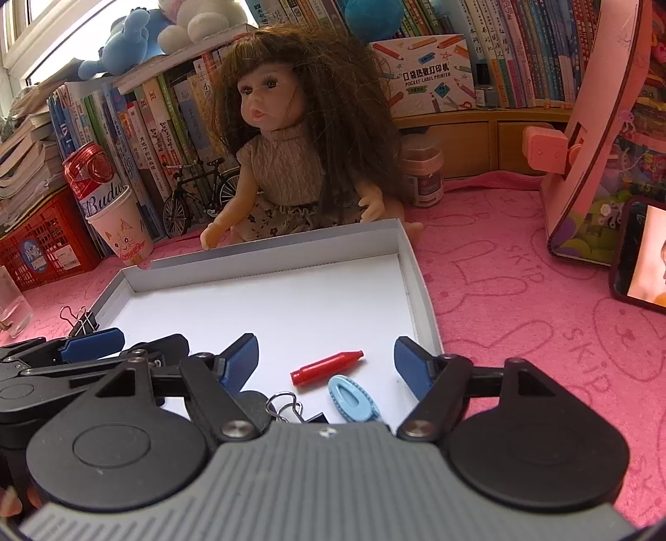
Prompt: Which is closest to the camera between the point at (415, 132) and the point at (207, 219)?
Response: Going with the point at (415, 132).

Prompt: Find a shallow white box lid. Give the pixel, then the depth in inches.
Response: (267, 258), 11 in

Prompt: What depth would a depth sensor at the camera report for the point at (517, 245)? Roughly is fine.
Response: About 9 in from the camera.

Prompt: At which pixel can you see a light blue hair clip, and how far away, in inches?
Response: (352, 399), 6 in

